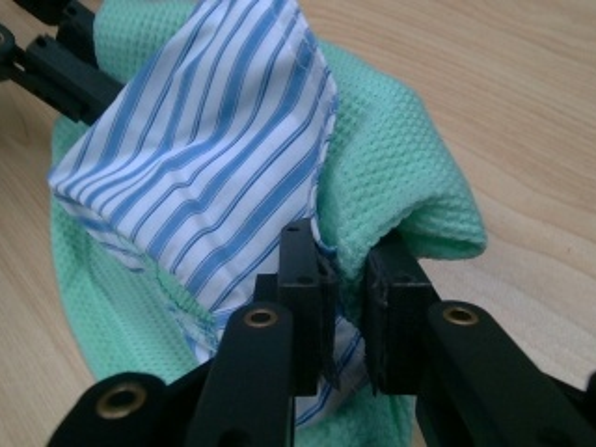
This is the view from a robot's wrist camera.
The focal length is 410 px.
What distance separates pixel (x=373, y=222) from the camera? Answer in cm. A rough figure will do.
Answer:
The depth is 9 cm.
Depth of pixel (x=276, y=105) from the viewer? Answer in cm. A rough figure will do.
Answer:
Pixel (x=276, y=105) sits about 10 cm away.
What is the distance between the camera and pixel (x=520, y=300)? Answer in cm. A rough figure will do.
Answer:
Approximately 14 cm.
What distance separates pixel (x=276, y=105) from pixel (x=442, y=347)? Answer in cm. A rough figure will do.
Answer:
Looks like 7 cm.
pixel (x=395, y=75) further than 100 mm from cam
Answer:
Yes.
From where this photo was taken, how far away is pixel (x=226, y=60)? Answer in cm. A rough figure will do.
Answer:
About 10 cm.
